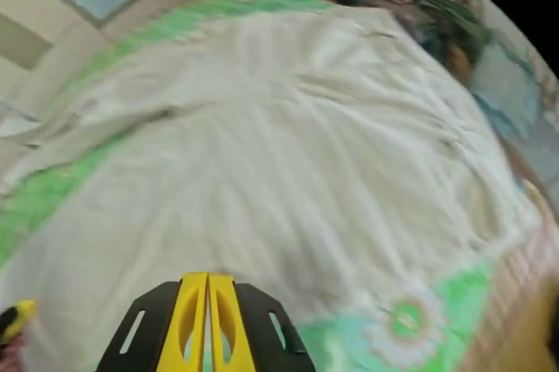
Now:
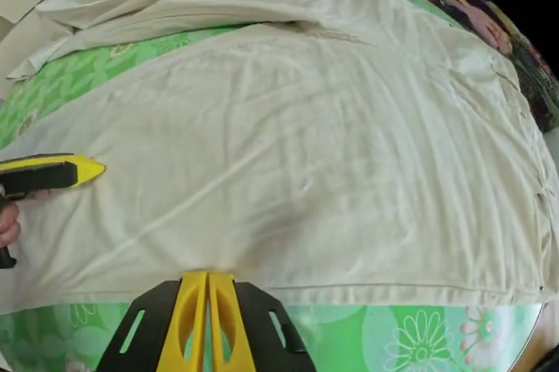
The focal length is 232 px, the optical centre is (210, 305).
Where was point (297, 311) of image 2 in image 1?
hidden
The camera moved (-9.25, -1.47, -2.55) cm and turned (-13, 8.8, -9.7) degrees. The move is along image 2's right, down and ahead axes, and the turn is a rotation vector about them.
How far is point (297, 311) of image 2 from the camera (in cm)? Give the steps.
Match in image 1: hidden, so can't triangulate
Depth ~ 16.3 cm
